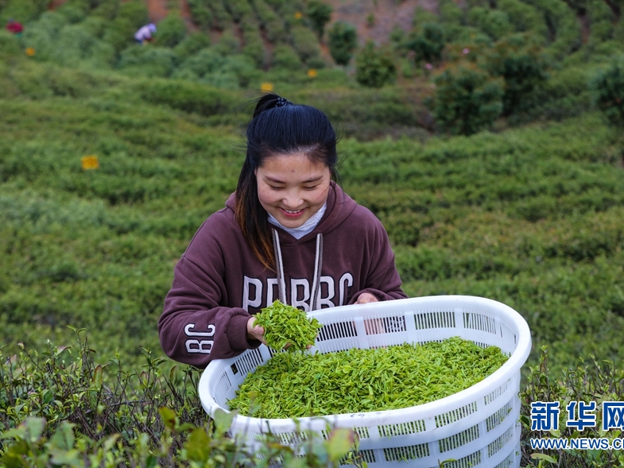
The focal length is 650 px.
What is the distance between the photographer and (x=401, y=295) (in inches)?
84.4

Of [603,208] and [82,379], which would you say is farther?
[603,208]

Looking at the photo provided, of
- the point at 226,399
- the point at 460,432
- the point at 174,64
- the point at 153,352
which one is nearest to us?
the point at 460,432

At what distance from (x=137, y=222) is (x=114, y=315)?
5.28 ft

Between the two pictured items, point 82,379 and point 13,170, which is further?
point 13,170

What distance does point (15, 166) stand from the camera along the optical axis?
6.37 meters

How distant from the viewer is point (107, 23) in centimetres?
1048

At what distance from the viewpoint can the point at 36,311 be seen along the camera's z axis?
4.12 metres

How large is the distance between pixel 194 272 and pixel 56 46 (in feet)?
29.4

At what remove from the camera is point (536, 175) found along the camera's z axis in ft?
19.4

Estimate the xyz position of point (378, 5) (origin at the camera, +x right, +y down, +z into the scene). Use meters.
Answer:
(1.21, -4.14, 11.87)

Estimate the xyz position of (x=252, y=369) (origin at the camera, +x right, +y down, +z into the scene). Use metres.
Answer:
(-0.17, 0.38, 1.82)

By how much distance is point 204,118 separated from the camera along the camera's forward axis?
8.14m

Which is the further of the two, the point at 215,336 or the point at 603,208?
the point at 603,208

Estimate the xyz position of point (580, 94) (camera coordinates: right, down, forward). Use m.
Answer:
(3.23, -1.67, 7.94)

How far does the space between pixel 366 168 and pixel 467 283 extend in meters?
2.35

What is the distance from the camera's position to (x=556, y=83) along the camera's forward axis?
26.8ft

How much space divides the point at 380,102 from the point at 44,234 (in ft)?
15.3

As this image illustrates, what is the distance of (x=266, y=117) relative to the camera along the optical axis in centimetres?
187

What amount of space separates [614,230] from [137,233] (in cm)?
367

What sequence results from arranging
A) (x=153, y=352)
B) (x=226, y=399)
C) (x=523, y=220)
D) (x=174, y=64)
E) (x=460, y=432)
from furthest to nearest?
(x=174, y=64)
(x=523, y=220)
(x=153, y=352)
(x=226, y=399)
(x=460, y=432)

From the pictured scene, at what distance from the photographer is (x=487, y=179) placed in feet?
19.6

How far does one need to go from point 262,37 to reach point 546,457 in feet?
34.3
